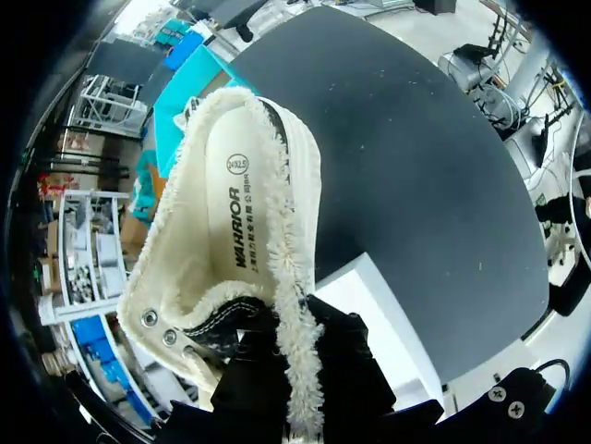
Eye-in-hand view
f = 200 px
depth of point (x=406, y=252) Around 0.310 m.
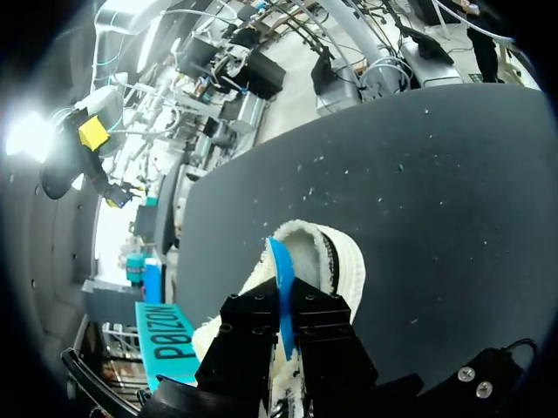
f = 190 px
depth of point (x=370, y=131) Around 0.154 m.
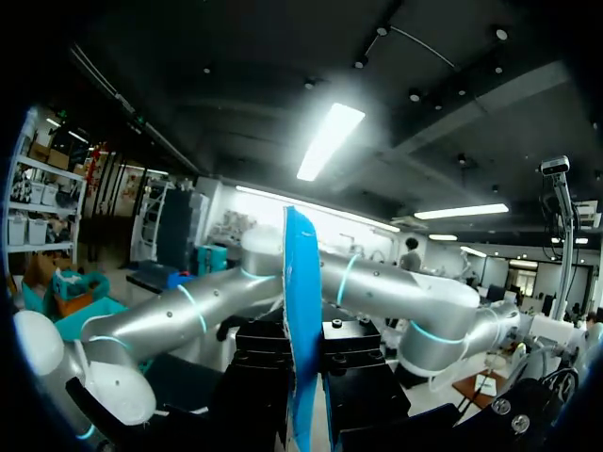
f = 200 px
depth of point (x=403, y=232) Around 5.233 m.
